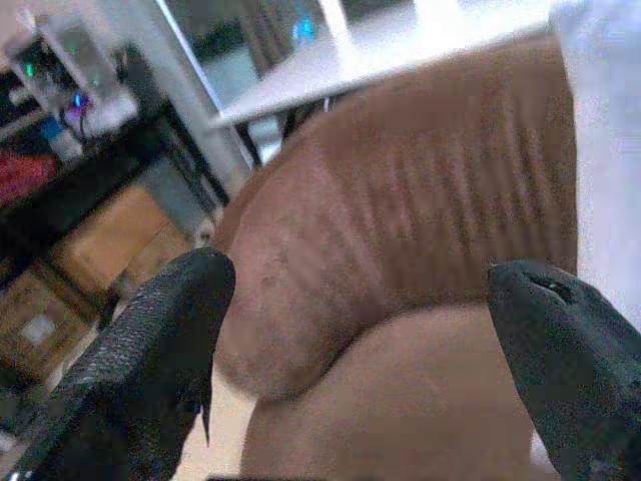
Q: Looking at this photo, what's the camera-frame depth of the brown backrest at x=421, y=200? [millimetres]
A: Around 643 mm.
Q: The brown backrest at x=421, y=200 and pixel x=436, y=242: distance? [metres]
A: Around 0.071 m.
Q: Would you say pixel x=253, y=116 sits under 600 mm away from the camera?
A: No.
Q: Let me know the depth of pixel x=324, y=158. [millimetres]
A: Around 682 mm.
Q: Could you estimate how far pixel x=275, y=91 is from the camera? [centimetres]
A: Around 100.8 cm.
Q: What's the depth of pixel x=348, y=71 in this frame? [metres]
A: Around 0.874 m.
